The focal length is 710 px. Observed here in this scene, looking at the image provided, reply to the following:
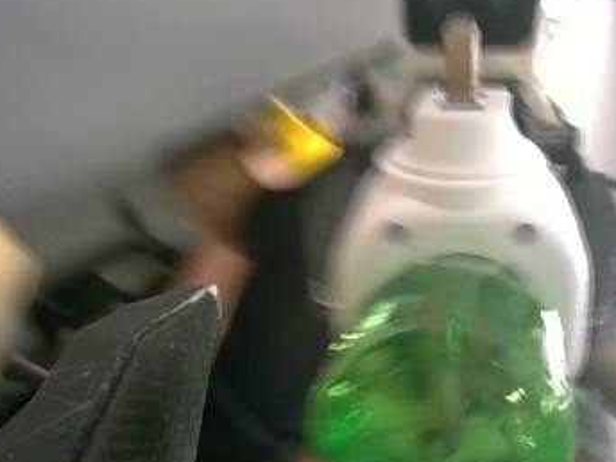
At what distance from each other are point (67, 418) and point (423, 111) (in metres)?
0.10

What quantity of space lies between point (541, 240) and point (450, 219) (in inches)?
0.73

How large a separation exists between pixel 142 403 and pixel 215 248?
0.69 meters

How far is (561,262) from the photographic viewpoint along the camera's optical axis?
136 mm

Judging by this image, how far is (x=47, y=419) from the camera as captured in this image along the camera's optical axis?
0.231 ft

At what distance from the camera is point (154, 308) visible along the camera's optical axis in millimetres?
91

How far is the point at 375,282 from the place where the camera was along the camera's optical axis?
0.15 m

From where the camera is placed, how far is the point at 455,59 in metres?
0.16

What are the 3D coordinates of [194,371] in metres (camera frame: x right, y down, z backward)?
(-0.015, 0.019, -0.096)

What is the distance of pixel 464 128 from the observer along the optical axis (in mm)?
138

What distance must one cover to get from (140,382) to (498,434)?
0.06 metres

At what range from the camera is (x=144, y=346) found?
3.15 inches

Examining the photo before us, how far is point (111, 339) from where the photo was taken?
0.267 feet

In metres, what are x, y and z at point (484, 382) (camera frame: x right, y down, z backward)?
(0.029, 0.025, -0.114)

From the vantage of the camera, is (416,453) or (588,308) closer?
(416,453)

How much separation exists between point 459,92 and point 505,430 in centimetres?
7.6

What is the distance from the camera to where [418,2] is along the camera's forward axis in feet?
0.66

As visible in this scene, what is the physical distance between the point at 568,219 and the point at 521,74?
81 mm

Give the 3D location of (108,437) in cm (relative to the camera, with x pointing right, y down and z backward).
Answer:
(-1.9, 2.0, -6.9)
